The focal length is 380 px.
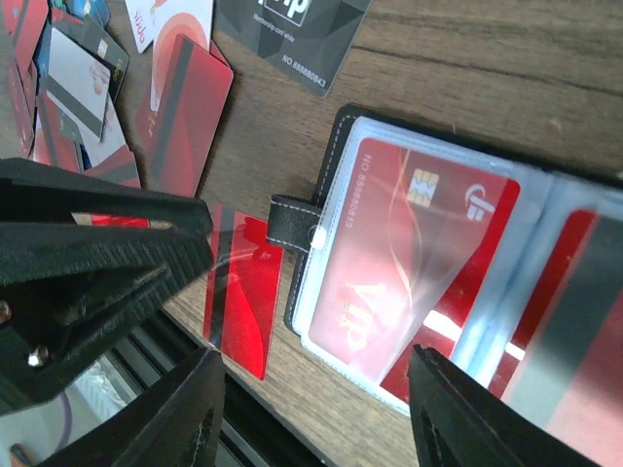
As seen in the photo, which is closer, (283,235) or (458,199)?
(458,199)

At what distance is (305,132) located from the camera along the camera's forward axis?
166mm

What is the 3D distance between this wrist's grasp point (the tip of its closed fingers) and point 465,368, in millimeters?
58

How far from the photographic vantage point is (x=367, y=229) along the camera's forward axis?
0.137 metres

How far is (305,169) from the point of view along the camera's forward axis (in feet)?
0.553

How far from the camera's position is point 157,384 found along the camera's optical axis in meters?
0.072

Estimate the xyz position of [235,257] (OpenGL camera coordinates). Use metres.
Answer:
(-0.040, -0.013, -0.204)

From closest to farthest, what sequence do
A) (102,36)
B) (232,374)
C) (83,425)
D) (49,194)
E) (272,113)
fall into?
(49,194), (272,113), (232,374), (102,36), (83,425)

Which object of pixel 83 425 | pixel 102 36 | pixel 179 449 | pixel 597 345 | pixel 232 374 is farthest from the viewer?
pixel 83 425

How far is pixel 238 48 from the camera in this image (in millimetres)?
186

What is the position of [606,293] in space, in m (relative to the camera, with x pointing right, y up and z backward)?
(0.078, -0.016, -0.098)

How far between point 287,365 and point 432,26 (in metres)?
0.159

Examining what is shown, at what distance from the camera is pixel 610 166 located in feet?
0.337

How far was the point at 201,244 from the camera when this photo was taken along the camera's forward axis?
0.130 meters

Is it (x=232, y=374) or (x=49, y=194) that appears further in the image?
(x=232, y=374)

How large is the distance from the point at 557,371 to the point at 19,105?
48.3 centimetres

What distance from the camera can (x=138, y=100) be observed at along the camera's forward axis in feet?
0.810

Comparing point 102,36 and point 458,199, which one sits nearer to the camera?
point 458,199

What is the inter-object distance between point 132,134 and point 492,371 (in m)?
0.250

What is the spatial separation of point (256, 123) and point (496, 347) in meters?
0.139

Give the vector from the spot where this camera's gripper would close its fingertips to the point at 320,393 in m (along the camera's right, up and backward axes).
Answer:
(0.004, -0.041, -0.083)

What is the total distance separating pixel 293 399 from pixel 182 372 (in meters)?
0.127

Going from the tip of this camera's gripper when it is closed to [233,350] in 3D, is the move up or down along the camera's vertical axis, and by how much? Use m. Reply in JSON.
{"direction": "down", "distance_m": 0.032}

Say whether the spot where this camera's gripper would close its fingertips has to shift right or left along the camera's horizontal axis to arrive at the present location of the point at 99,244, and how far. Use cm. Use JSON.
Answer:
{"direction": "left", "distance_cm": 6.6}

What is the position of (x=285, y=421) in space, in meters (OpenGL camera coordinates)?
(-0.013, -0.100, -0.200)

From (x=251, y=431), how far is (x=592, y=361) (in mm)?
175

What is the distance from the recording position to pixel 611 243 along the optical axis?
97 mm
